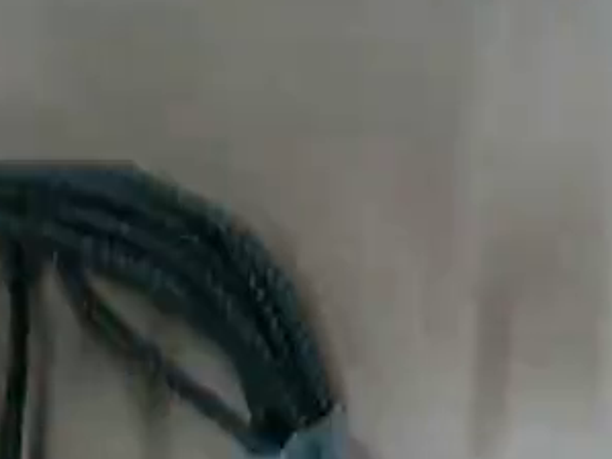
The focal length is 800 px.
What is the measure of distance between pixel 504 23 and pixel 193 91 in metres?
0.073

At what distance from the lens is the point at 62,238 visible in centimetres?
18.6

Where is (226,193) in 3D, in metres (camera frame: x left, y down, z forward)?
(0.019, -0.008, 0.196)

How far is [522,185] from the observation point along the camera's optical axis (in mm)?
184

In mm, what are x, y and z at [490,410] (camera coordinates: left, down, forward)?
(-45, 44, 187)

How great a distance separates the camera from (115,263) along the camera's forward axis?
0.610 feet

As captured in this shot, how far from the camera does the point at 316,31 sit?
0.191m

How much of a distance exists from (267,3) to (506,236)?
7.7 cm

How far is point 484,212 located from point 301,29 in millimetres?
59

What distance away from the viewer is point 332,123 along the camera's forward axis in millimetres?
191

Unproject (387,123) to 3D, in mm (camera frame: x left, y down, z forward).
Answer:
(-19, -24, 189)

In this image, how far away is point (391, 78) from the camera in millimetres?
189

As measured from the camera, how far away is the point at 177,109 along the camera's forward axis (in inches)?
7.76

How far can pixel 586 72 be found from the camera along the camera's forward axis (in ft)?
0.595

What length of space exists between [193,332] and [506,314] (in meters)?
0.076

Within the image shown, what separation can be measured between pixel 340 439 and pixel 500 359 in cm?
4.3

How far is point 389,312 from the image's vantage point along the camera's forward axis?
190 millimetres

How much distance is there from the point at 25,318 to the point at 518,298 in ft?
0.399
